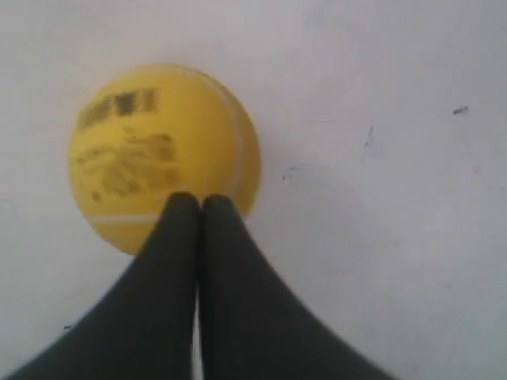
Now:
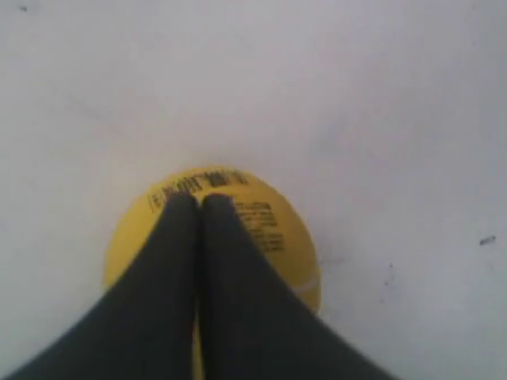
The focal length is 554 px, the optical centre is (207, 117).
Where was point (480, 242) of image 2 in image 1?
[453, 112]
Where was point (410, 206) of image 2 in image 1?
[390, 77]
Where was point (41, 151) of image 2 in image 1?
[54, 6]
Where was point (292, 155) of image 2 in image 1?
[283, 23]
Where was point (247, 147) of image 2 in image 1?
[241, 13]
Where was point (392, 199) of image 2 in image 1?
[373, 69]
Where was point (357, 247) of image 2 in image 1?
[340, 112]
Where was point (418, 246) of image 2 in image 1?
[395, 114]
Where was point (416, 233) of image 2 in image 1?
[394, 102]
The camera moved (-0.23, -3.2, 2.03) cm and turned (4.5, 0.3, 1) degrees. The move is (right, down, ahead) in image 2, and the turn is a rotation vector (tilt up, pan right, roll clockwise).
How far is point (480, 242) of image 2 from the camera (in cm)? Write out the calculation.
Same point in image 1: (453, 112)
Lens distortion: small
With the camera's turn undone = (453, 112) rotated by (-4.5, -0.3, -1) degrees = (450, 151)
Parallax in y = 151 - 242 = -91 px
Pixels from centre = 151 - 117 = 34 px
Depth = (focal length * move down - pixels from centre * move ahead) / parallax = (554 * (-3.2) - 34 * 2.03) / (-91) = (-1772.8 - 69.02) / (-91) = -1841.82 / (-91) = 20.2 cm
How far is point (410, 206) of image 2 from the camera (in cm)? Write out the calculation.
Same point in image 1: (390, 77)
Lens distortion: small
With the camera's turn undone = (390, 77) rotated by (-4.5, -0.3, -1) degrees = (386, 117)
Parallax in y = 117 - 206 = -89 px
Pixels from centre = 117 - 117 = 0 px
Depth = (focal length * move down - pixels from centre * move ahead) / parallax = (554 * (-3.2) - 0 * 2.03) / (-89) = (-1772.8 - 0) / (-89) = -1772.8 / (-89) = 19.9 cm
